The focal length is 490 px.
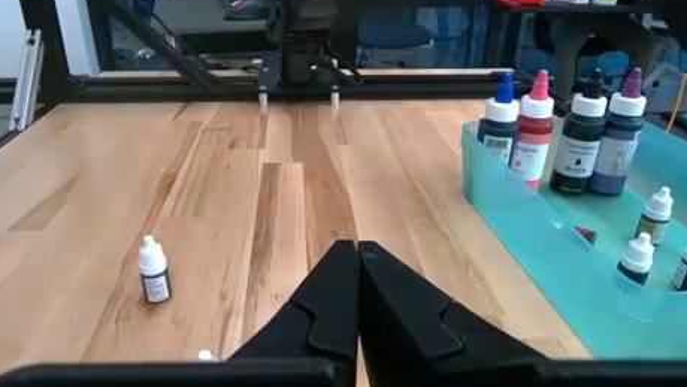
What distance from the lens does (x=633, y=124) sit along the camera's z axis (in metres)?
0.452

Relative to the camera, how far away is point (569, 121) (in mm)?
460

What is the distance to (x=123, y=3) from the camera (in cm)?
65.9

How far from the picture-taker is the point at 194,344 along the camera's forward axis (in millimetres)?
300

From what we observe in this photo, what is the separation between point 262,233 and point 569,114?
0.992 feet

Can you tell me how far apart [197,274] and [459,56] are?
2.828 metres

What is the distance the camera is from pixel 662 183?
469 mm

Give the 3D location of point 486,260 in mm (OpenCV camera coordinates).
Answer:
(111, 52, 389)

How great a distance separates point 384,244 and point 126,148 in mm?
345

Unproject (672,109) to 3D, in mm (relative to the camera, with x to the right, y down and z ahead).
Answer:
(2258, -578, 3443)

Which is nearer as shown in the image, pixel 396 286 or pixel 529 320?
pixel 396 286

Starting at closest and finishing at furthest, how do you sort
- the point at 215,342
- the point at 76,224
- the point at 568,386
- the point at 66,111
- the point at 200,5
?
1. the point at 568,386
2. the point at 215,342
3. the point at 76,224
4. the point at 66,111
5. the point at 200,5

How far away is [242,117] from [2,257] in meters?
0.363

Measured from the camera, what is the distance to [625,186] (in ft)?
1.659

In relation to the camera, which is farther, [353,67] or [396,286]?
[353,67]

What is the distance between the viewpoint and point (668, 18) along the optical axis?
30.5 centimetres

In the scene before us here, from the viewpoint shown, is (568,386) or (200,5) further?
(200,5)

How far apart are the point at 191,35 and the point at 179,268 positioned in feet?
2.261

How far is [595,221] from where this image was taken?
0.447 meters

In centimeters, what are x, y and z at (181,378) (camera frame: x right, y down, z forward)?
(-1.2, 1.3, 3.5)

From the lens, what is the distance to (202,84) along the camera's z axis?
0.727 metres

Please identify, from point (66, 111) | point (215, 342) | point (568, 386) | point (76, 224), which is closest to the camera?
point (568, 386)

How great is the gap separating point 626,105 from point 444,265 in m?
0.231
